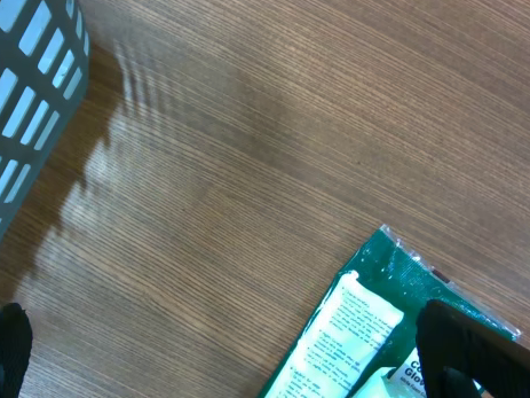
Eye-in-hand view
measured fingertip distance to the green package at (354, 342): 8 in
